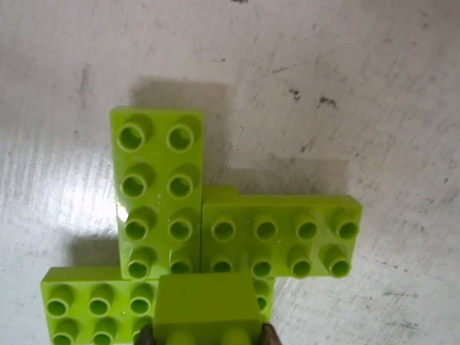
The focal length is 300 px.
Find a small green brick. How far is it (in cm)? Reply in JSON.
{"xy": [157, 137], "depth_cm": 10.4}
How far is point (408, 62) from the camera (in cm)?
12.6
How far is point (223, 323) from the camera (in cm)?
8.6
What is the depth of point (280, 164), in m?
0.134
